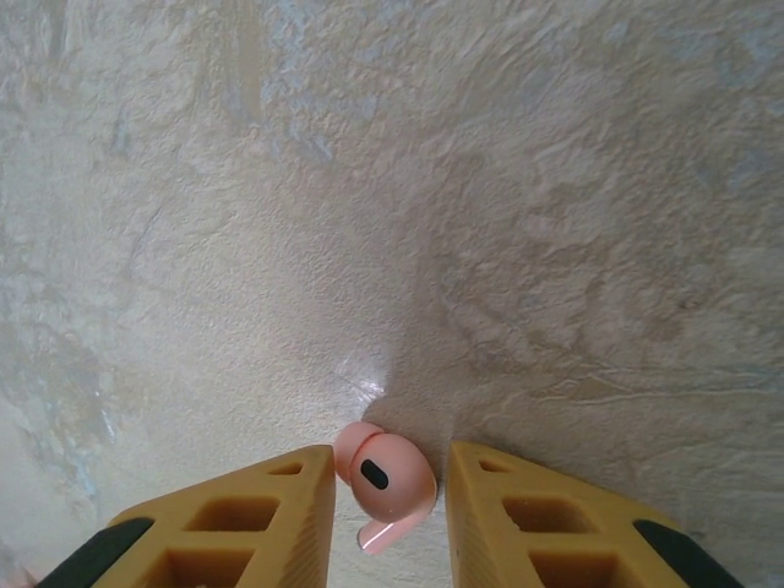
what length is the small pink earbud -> Roughly 2.4 centimeters.
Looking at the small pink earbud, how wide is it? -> Roughly 1.5 centimeters.
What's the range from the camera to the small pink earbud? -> Roughly 8.8 centimeters.
